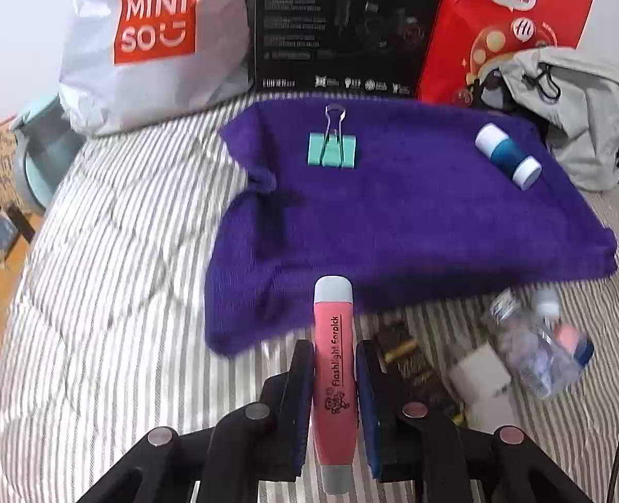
Input: what is distance of the dark packet seen at (x=411, y=365) to the camera
Output: Around 0.170 metres
Input: what is distance of the striped bedcover seen at (x=106, y=272) to the camera
Output: Around 0.212 metres
Input: what is distance of point (x=98, y=103) to the camera
Output: Around 0.273 metres
Input: what is distance of point (x=193, y=192) to the camera
Output: Around 0.261 metres
Input: what is distance of point (x=577, y=422) to the camera
Output: Around 0.143 metres
Input: what is distance of point (x=400, y=214) to the camera
Output: Around 0.245 metres
Input: Which lies at a shorter distance from the camera: point (x=322, y=349) or point (x=566, y=185)?
Output: Point (x=322, y=349)
Input: Distance between the dark packet seen at (x=411, y=365) and the striped bedcover seen at (x=106, y=272) please
Output: Around 0.229 metres
